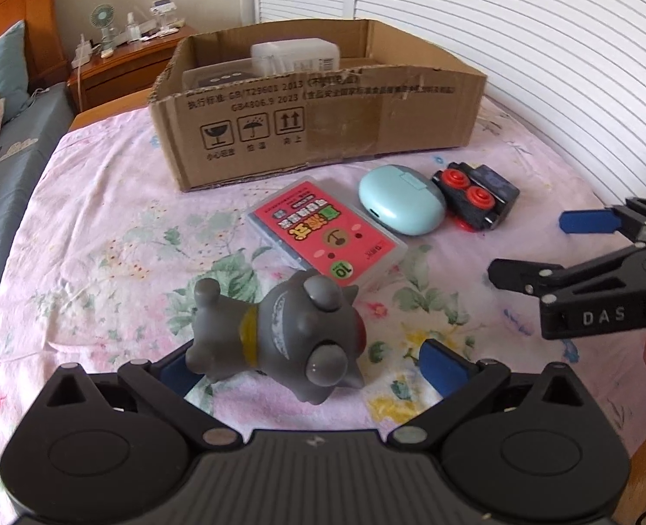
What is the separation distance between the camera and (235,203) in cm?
21.2

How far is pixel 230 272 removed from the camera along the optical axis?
0.579 ft

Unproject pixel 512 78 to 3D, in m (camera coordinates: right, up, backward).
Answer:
(0.313, 0.303, -0.399)

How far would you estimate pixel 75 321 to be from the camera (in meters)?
0.152

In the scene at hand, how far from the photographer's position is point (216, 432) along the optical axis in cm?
6.0

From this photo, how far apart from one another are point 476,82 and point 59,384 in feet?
0.979

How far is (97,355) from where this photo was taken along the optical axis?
0.141 metres

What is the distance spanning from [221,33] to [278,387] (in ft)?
1.307

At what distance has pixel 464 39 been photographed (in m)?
0.435

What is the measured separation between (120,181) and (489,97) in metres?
0.565

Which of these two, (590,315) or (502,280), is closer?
(590,315)

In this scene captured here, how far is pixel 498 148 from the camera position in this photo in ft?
0.898

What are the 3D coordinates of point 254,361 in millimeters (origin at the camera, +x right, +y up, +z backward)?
(-26, -38, -119)

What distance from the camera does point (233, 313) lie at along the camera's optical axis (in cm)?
11.9

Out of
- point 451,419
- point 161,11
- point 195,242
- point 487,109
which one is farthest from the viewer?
point 161,11

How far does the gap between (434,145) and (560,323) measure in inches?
7.38

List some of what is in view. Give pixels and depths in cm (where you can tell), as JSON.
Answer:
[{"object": "clear lidded tub", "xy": [219, 76]}, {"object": "red card case", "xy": [327, 234], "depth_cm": 18.3}, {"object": "small fan", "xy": [102, 18]}, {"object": "black block toy", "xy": [477, 195], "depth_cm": 18.3}, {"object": "nightstand", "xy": [124, 66], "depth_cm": 74.0}, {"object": "white container", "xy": [295, 59], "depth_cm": 28.4}]
